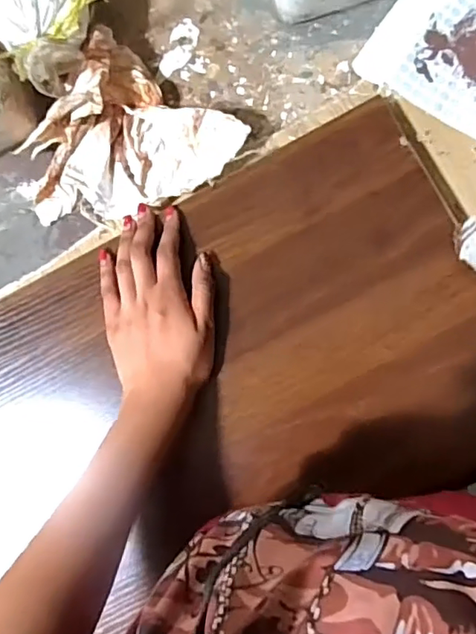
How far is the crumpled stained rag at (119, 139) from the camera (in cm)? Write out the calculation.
Edge pixels: (148, 70), (41, 224)
Real span ≈ 17.5 cm
Span in pixels = sqrt((148 - 41)^2 + (224 - 70)^2) = 188 px
Focal length ≈ 550 px
Distance from the camera = focal length * real span / span in pixels = 550 * 17.5 / 188 = 51.2 cm
